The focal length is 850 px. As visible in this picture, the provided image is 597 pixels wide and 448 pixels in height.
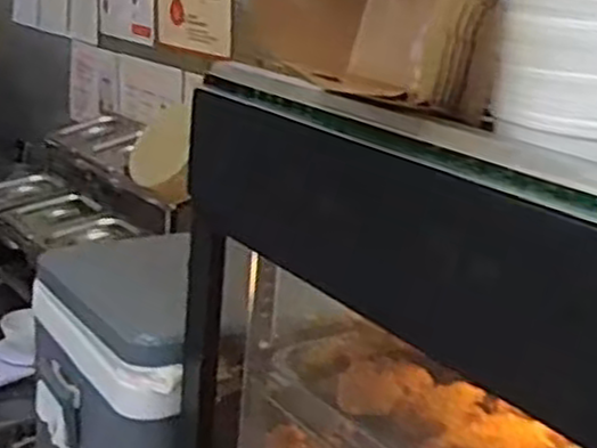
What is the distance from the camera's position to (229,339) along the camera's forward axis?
0.821 m

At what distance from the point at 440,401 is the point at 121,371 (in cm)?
34.9

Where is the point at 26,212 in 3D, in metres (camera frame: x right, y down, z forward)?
(-0.535, -0.024, 1.706)

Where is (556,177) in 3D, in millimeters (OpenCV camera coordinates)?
(143, -26, 459)

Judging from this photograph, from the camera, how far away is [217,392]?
81.8cm

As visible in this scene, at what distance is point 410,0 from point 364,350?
0.312 metres

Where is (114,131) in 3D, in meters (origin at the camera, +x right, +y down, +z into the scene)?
(-0.405, -0.205, 1.884)

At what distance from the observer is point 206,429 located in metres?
0.830

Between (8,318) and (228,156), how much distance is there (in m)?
1.001

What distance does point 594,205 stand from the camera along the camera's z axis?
431 millimetres

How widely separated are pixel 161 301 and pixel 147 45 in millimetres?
944

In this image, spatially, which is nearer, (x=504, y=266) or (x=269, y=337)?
(x=504, y=266)

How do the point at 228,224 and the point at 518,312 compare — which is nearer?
the point at 518,312

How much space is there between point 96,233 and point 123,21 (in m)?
0.632

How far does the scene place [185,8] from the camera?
175.1 cm

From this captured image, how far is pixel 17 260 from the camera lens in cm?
192.3

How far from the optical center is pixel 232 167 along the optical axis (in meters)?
0.763

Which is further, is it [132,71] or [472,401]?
[132,71]

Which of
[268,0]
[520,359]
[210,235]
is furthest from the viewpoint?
[210,235]

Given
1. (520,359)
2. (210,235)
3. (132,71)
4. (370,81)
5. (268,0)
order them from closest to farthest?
(520,359) → (268,0) → (370,81) → (210,235) → (132,71)

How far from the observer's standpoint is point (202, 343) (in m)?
0.780

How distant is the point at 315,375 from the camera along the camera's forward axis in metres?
0.747

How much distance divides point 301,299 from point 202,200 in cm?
15.9
